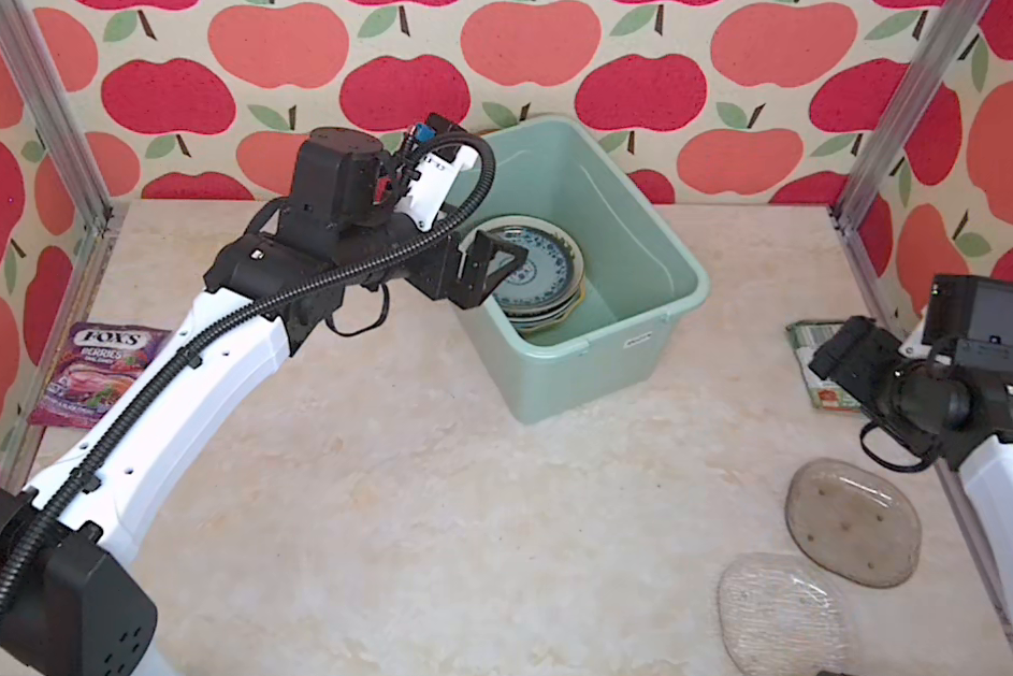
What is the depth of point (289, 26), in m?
1.04
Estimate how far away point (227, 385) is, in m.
0.51
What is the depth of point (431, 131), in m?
0.64
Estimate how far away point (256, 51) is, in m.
1.07
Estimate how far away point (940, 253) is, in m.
1.02
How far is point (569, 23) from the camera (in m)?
1.04
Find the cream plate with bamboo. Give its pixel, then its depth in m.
(566, 312), 1.073 m
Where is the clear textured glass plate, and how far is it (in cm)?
(744, 602), 85.4 cm
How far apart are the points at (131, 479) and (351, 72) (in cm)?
76.7
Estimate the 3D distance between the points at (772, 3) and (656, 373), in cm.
50.0
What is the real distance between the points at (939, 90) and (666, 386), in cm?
54.6
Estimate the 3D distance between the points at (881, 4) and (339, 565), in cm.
96.8
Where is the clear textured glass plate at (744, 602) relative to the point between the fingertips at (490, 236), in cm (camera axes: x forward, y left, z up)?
10.3, -28.4, -39.0
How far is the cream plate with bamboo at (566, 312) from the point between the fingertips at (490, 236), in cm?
35.7
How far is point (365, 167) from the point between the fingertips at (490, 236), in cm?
20.0
